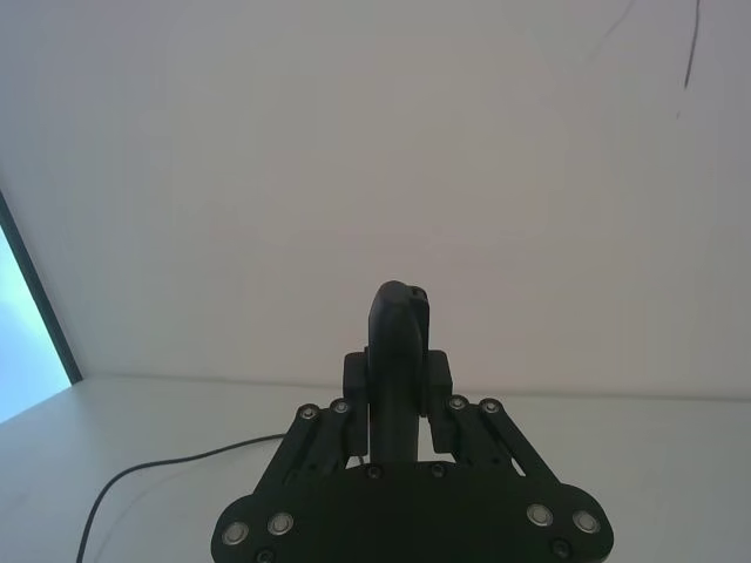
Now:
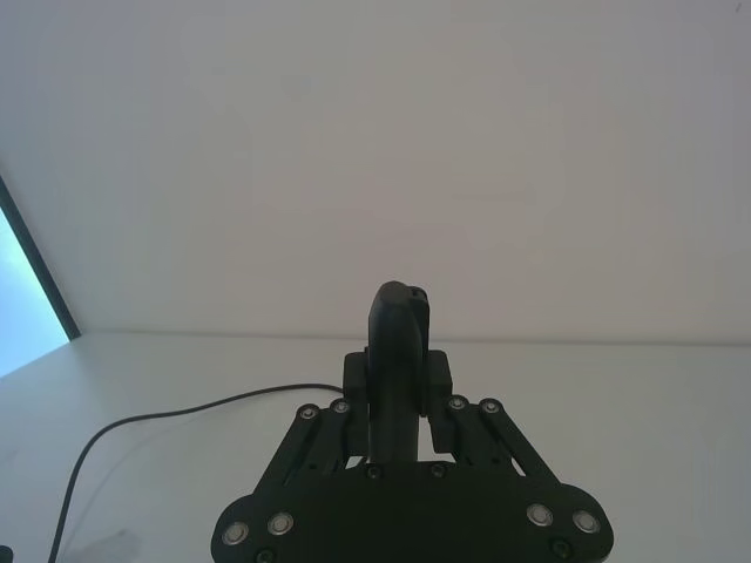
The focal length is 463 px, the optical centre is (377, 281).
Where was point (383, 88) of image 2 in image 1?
[378, 165]
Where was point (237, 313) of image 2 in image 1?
[237, 361]
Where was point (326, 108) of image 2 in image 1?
[327, 180]
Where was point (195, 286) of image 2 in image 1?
[197, 335]
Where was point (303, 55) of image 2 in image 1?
[307, 135]
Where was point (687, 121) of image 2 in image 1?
[641, 202]
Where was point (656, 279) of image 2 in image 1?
[622, 337]
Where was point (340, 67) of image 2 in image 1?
[341, 146]
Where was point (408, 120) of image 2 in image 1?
[401, 193]
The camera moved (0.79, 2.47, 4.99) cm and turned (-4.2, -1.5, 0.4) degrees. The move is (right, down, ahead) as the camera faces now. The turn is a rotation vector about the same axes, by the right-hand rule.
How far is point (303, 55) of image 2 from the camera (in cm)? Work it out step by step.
Same point in image 1: (307, 135)
Lens distortion: small
With the camera's turn undone = (307, 135) rotated by (4.2, 1.5, -0.4) degrees = (317, 98)
Disparity in y = 98 - 55 = 43 px
Pixels from centre = 98 - 281 = -183 px
Depth = (focal length * move down - pixels from centre * move ahead) / disparity = (463 * 2.47 - (-183) * 4.99) / 43 = (1143.61 - (-913.17)) / 43 = 2056.78 / 43 = 47.8 cm
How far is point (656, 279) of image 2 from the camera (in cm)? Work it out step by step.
Same point in image 1: (622, 337)
Lens distortion: small
With the camera's turn undone = (622, 337) rotated by (4.2, 1.5, -0.4) degrees = (636, 302)
Disparity in y = 302 - 279 = 23 px
Pixels from centre = 302 - 281 = 21 px
Depth = (focal length * move down - pixels from centre * move ahead) / disparity = (463 * 2.47 - 21 * 4.99) / 23 = (1143.61 - 104.79) / 23 = 1038.82 / 23 = 45.2 cm
